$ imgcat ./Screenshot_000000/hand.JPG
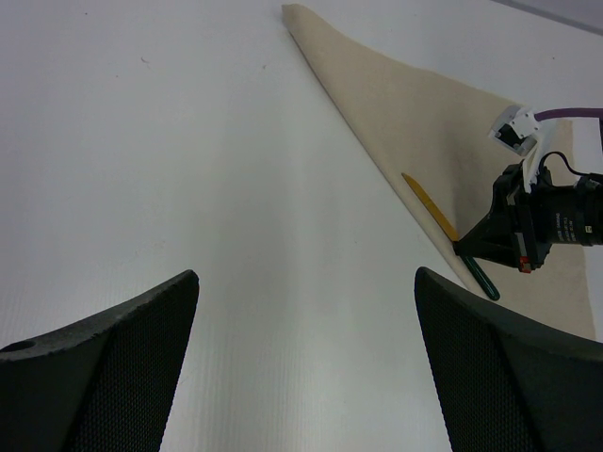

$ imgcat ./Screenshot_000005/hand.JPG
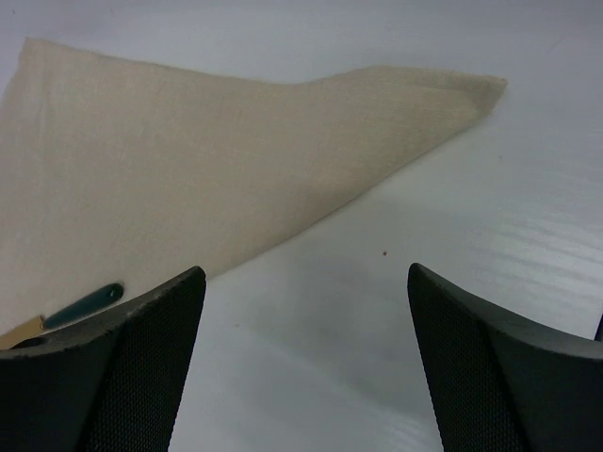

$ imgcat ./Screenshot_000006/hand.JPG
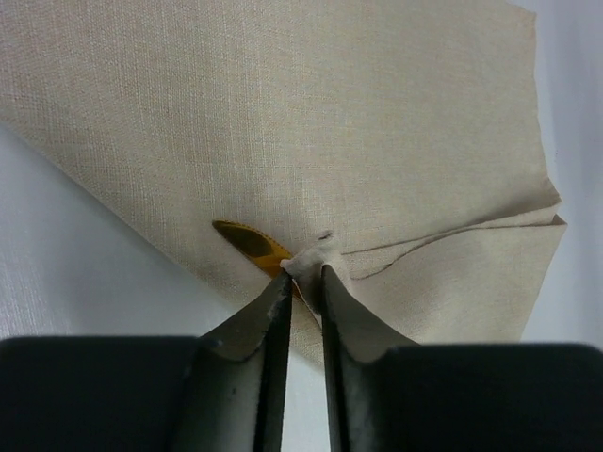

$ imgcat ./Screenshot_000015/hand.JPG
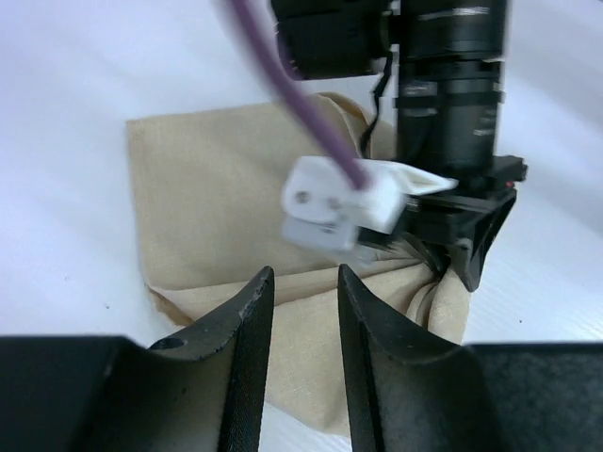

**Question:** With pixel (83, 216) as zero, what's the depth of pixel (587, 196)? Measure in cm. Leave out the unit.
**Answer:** 7.8

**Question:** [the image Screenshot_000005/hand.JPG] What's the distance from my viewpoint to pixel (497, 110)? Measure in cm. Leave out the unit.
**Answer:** 17.8

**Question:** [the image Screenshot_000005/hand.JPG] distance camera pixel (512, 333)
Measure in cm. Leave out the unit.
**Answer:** 8.2

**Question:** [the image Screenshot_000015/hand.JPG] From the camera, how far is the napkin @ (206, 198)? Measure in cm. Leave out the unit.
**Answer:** 28.8

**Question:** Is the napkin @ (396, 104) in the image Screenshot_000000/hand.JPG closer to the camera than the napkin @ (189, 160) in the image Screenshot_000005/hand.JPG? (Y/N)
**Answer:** N

